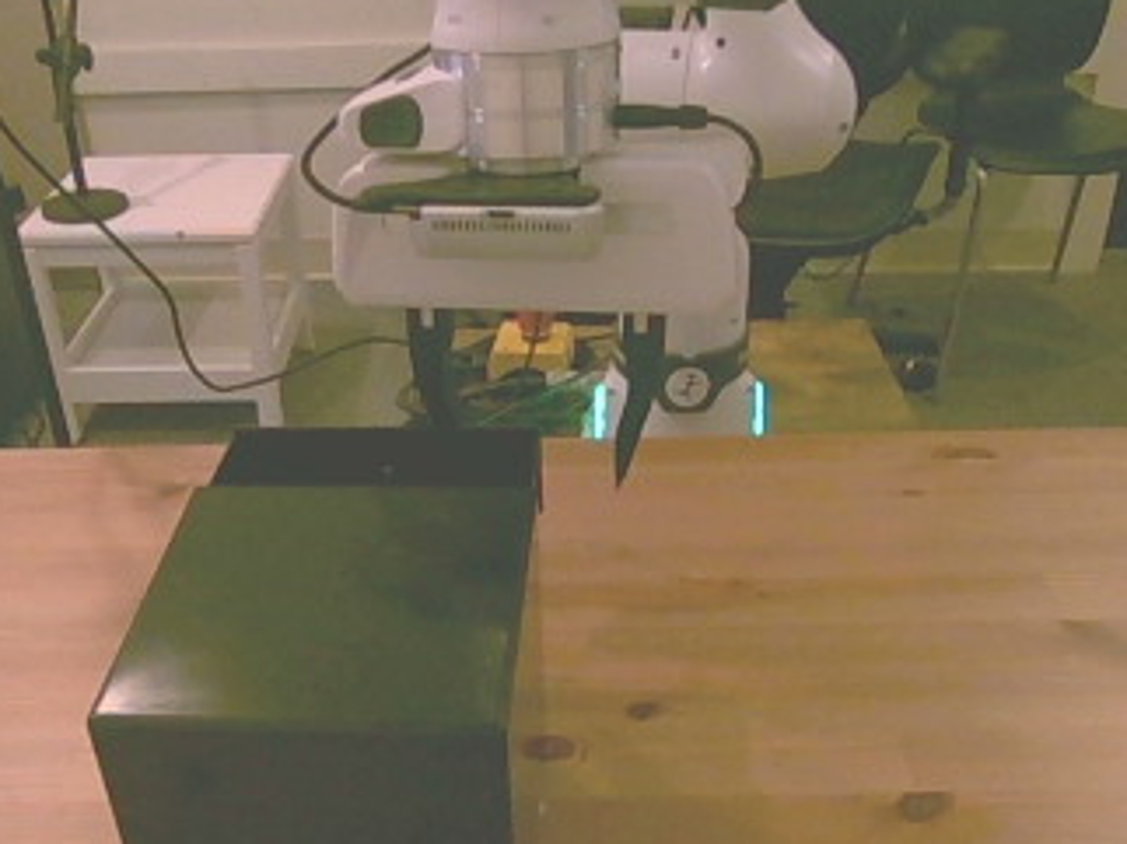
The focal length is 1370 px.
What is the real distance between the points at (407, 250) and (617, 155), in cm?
11.2
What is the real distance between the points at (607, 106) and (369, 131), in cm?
10.9
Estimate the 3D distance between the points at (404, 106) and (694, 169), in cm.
13.4
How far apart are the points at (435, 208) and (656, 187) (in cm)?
10.7
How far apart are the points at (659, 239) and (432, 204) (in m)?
0.110
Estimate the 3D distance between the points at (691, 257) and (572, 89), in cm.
9.5
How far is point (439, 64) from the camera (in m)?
0.611
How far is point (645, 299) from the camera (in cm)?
64.9
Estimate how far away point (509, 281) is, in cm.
66.1
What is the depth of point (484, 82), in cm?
59.5
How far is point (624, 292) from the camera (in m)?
0.650
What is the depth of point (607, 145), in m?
0.623
